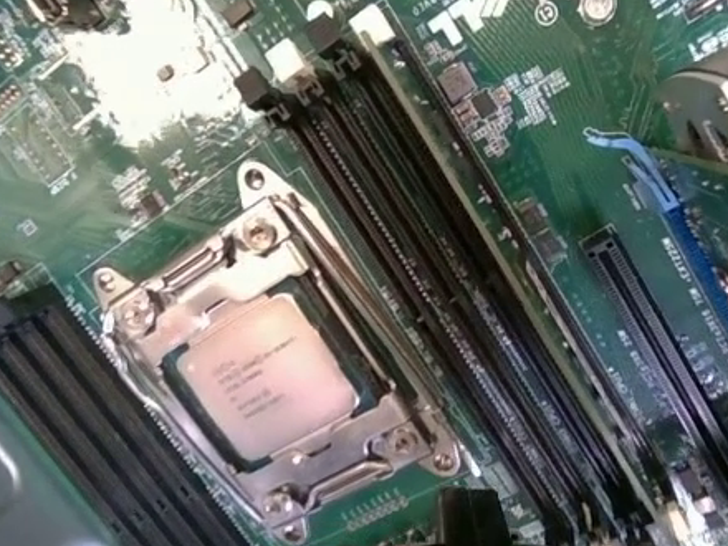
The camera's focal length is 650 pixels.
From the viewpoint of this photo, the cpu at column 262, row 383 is 183 millimetres away.
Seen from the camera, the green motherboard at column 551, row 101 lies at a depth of 155 millimetres.
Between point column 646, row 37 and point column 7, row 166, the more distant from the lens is point column 7, row 166.
